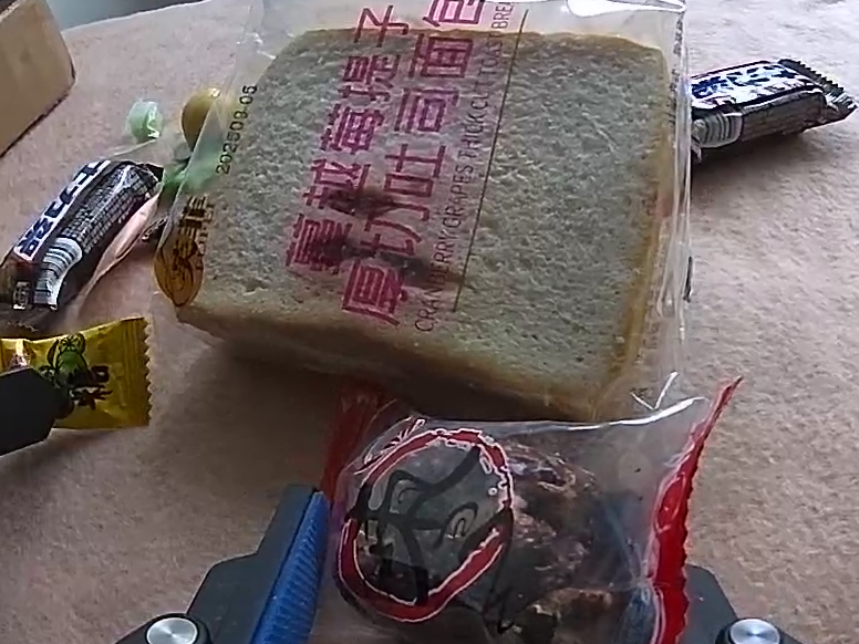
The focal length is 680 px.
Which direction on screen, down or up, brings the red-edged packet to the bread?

up

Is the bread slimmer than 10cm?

Yes.

